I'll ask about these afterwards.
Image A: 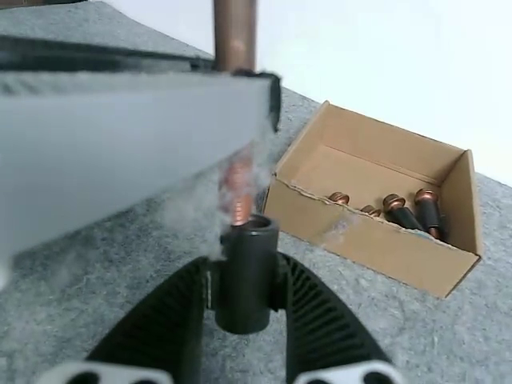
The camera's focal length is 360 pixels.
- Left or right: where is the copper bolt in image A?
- right
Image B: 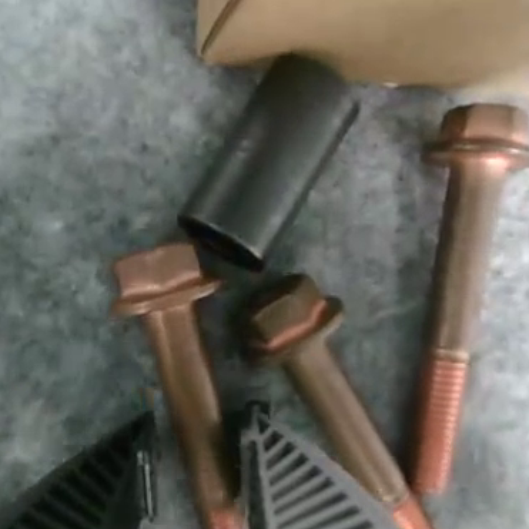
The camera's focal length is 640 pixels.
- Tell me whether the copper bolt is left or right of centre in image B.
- left
